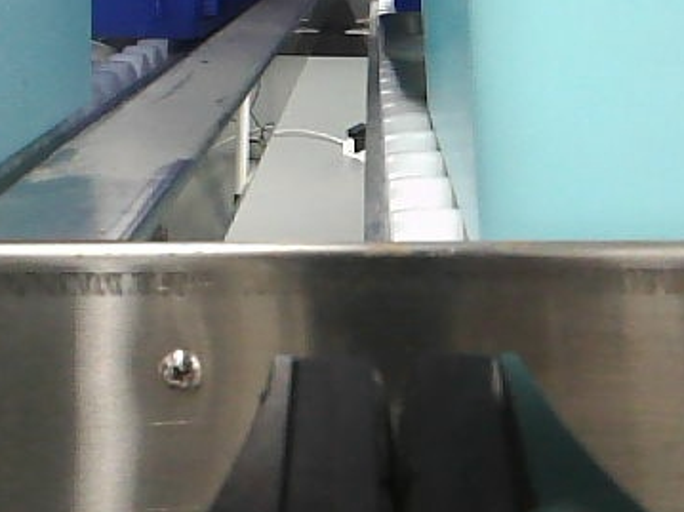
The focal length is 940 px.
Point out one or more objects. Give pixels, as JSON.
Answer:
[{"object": "grey divider strip", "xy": [162, 134]}]

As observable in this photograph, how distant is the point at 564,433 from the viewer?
0.097 m

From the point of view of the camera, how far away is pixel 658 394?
225mm

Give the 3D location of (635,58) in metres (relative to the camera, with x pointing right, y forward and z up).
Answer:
(0.078, 0.245, 0.052)

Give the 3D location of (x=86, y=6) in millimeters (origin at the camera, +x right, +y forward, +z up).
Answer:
(-133, 496, 131)

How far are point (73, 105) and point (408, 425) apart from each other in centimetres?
40.0

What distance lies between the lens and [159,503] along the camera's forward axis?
23.2 centimetres

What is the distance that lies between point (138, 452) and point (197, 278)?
43 millimetres

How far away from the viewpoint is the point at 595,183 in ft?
0.837

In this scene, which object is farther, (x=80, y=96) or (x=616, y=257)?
(x=80, y=96)

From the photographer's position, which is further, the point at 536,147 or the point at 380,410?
the point at 536,147

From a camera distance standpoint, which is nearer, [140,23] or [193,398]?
[193,398]

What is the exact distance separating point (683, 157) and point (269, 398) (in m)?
0.182

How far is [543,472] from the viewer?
0.092 metres

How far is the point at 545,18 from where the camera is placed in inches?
9.59

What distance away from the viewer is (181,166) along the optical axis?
379mm

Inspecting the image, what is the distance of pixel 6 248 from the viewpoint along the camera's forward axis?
224mm
